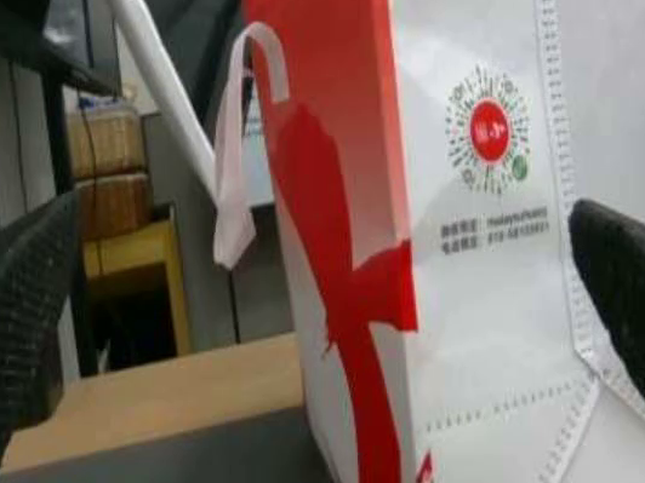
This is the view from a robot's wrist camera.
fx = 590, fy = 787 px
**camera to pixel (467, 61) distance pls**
around 26.5cm

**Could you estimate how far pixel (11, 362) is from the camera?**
around 9.1cm

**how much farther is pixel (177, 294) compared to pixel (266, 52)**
around 238.2cm

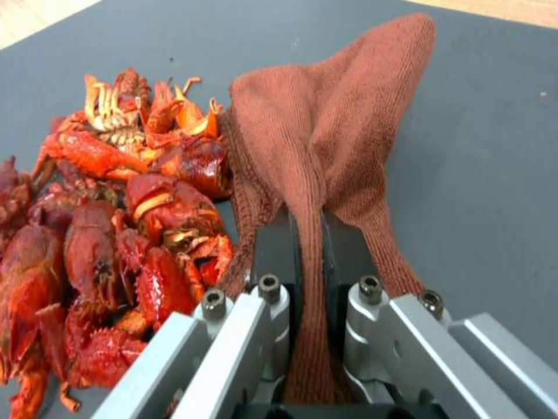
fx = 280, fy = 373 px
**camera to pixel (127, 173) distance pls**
around 16.5cm

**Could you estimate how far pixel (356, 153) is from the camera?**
around 12.9cm

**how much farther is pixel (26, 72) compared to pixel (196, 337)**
around 20.1cm

